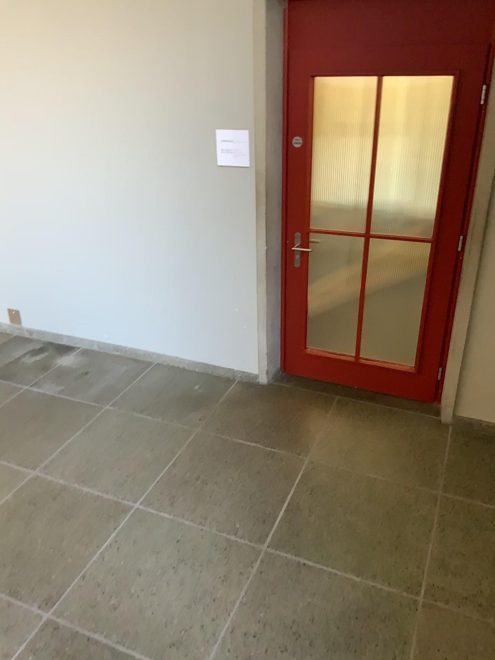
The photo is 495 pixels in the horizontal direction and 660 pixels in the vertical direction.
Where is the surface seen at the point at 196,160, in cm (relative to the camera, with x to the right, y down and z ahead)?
(-31, -101, 340)

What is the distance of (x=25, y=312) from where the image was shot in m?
4.62

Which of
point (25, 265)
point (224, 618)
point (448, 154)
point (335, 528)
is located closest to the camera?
point (224, 618)

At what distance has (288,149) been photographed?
3285 mm

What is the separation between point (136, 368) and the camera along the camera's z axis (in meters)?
4.11

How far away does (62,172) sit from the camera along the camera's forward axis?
3.87 metres

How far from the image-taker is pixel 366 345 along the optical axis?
3680 millimetres

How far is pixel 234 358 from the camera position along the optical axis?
3.92 m

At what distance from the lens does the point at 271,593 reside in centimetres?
239

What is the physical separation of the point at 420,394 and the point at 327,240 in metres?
1.18

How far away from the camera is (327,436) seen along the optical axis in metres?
3.34

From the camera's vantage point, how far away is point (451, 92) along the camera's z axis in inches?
111

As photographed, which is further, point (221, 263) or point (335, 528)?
point (221, 263)

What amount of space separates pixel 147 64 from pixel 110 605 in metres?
2.90

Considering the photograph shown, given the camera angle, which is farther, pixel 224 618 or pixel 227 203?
pixel 227 203

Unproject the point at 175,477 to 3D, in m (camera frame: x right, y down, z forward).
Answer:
(-0.40, 0.86, 3.05)

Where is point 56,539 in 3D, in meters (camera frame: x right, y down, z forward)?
(-0.93, 1.06, 2.69)

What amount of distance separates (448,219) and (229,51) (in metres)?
1.54

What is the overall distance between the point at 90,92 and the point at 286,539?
9.55 feet

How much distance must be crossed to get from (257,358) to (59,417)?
1.38 m

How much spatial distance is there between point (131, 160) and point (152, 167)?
16 centimetres

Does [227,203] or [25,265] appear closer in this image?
[227,203]

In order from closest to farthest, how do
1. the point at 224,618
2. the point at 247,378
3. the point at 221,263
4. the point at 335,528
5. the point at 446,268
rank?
the point at 224,618 < the point at 335,528 < the point at 446,268 < the point at 221,263 < the point at 247,378
